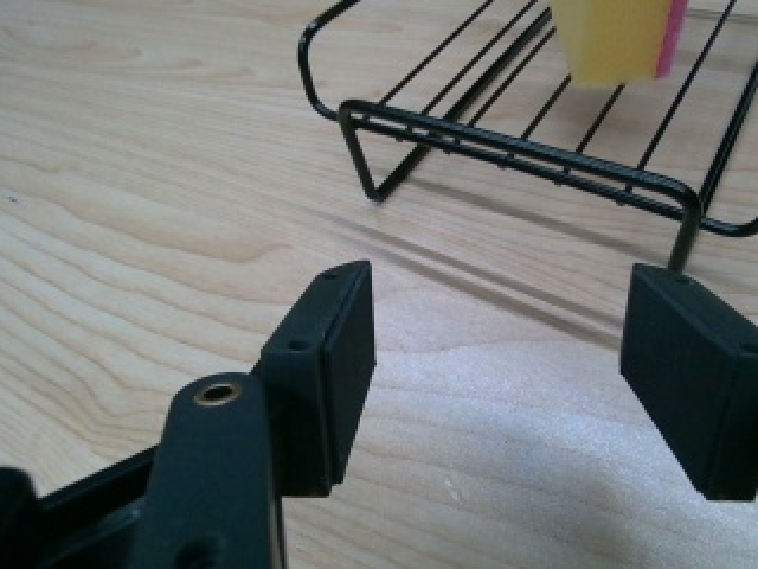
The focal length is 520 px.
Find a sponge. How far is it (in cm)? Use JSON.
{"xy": [619, 34], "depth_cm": 15.0}
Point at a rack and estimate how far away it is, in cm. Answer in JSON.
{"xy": [448, 131], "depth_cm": 14.1}
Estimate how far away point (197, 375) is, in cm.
15.7
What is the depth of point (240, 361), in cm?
15.8
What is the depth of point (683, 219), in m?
0.12
